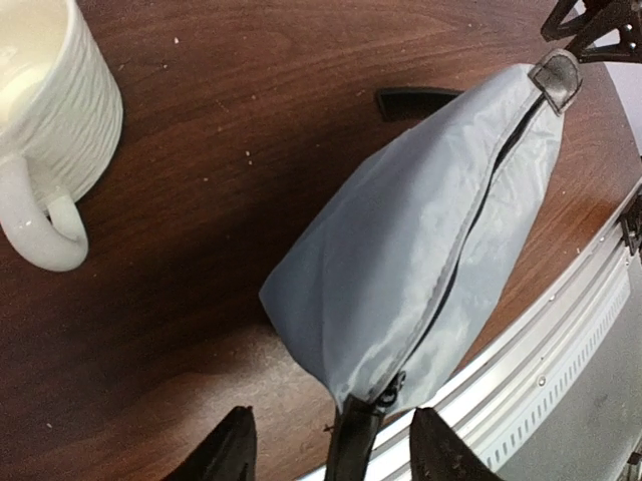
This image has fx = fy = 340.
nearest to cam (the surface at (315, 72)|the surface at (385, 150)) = surface at (385, 150)
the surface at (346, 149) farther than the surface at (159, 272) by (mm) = 46
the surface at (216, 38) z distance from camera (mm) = 183
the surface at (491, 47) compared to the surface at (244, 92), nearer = surface at (244, 92)
